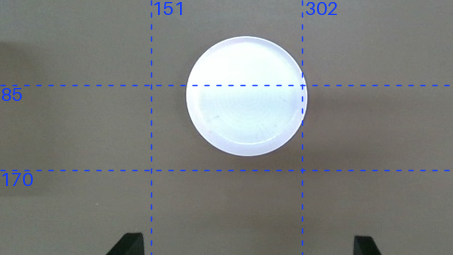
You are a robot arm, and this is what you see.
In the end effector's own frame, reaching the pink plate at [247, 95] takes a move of 28 millimetres to the left, 43 millimetres up and 399 millimetres forward.
